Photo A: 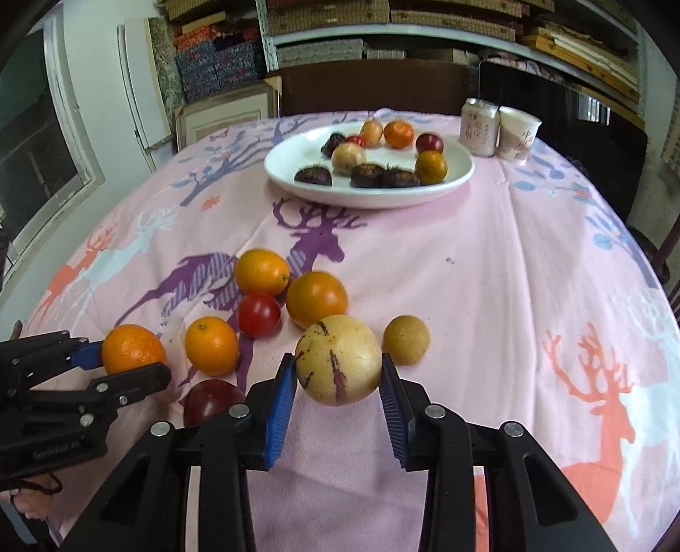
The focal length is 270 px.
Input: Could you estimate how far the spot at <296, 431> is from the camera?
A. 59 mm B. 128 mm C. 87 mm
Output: B.
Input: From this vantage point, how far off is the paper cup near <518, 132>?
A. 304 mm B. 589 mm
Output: A.
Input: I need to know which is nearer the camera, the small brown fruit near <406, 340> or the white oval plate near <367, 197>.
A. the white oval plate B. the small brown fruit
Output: B.
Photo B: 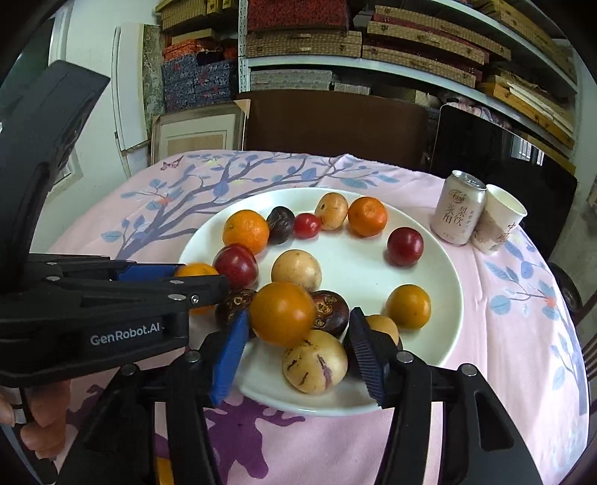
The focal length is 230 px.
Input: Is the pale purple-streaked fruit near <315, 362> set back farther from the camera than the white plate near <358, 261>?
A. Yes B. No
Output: B.
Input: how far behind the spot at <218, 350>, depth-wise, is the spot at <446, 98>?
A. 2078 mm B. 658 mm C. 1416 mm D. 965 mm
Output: B.
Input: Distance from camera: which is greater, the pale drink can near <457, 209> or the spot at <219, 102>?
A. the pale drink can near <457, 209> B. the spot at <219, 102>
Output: B.
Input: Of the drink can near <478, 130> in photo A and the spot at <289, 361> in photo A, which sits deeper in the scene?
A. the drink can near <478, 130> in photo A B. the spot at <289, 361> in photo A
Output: A.
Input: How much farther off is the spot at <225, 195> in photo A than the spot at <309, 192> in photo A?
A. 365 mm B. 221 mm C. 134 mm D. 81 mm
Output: D.
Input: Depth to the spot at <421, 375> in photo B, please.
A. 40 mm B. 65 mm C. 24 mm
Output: B.
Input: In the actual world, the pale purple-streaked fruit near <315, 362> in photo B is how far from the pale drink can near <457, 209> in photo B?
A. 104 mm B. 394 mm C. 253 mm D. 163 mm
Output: C.
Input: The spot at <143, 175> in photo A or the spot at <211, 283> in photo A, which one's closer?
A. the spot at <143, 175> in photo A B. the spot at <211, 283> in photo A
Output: B.
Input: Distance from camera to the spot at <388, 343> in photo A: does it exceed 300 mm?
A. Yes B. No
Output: B.
